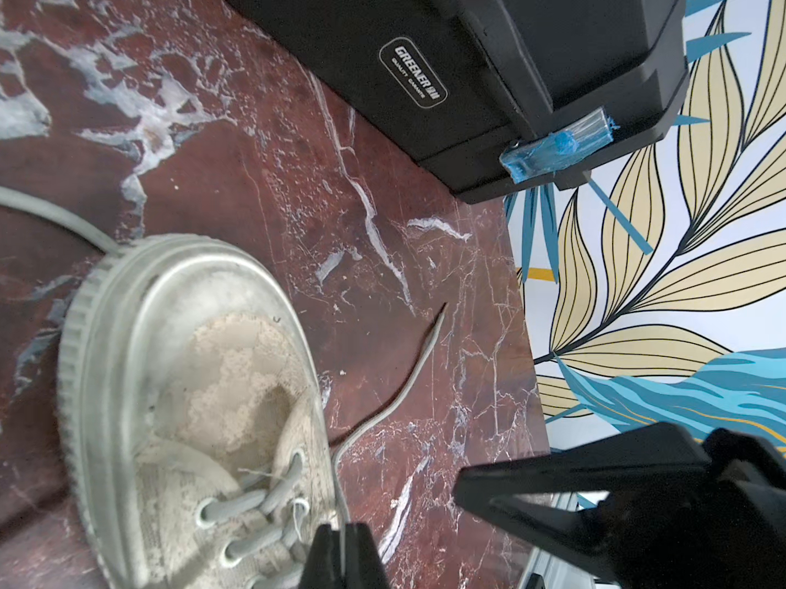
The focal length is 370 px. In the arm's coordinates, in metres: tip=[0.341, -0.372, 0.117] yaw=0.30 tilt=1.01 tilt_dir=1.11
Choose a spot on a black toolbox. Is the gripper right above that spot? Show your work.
Black toolbox: pixel (468, 76)
Going straight down, the gripper lands at: (239, 505)
Offset right in the image ~ 0.127 m
Offset up in the image ~ 0.224 m
Image right, in the arm's axes = (cos(yaw), sin(yaw)) = (cos(0.30), sin(0.30)) = (0.955, 0.296)
Image up, in the arm's axes = (-sin(yaw), cos(yaw)) = (-0.296, 0.955)
Move = offset right * image right + offset up * image up = 0.127 * (0.955, 0.296) + 0.224 * (-0.296, 0.955) = (0.055, 0.252) m
Goal = tip + move = (0.341, -0.372) + (0.055, 0.252) = (0.396, -0.120) m
Length of the move = sqrt(0.055**2 + 0.252**2) = 0.258 m
Lined up (within 0.02 m)? 0.258 >= 0.02, so no
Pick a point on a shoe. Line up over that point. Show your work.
Shoe: pixel (193, 429)
Going straight down, the gripper lands at: (239, 505)
Offset right in the image ~ -0.013 m
Offset up in the image ~ 0.024 m
Image right, in the arm's axes = (cos(yaw), sin(yaw)) = (cos(0.30), sin(0.30)) = (0.955, 0.296)
Image up, in the arm's axes = (-sin(yaw), cos(yaw)) = (-0.296, 0.955)
Move = offset right * image right + offset up * image up = -0.013 * (0.955, 0.296) + 0.024 * (-0.296, 0.955) = (-0.020, 0.019) m
Goal = tip + move = (0.341, -0.372) + (-0.020, 0.019) = (0.321, -0.353) m
Length of the move = sqrt((-0.020)**2 + 0.019**2) = 0.028 m
Lined up already (within 0.02 m)? 0.028 >= 0.02, so no
